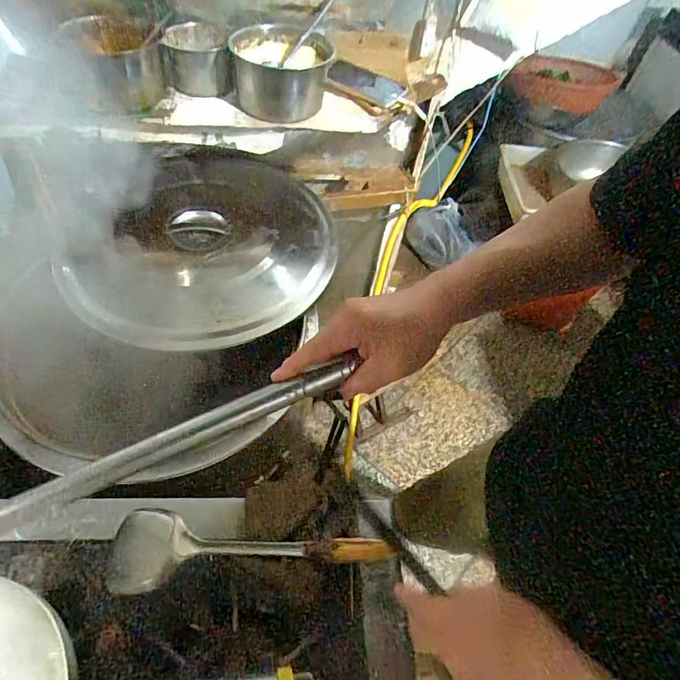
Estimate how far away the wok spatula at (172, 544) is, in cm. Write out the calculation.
Edge pixels: (109, 552), (392, 552)
True size ≈ 33.9 cm
Apparent size = 392 − 109 = 283 px
Focal length ≈ 450 px
Depth = focal length × true size ÷ apparent size = 450 × 33.9 ÷ 283 = 53.9 cm
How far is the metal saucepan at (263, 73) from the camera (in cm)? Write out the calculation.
Edge pixels: (228, 50), (334, 50)
True size ≈ 18.0 cm
Apparent size = 334 − 228 = 106 px
Depth = focal length × true size ÷ apparent size = 450 × 18.0 ÷ 106 = 76.4 cm
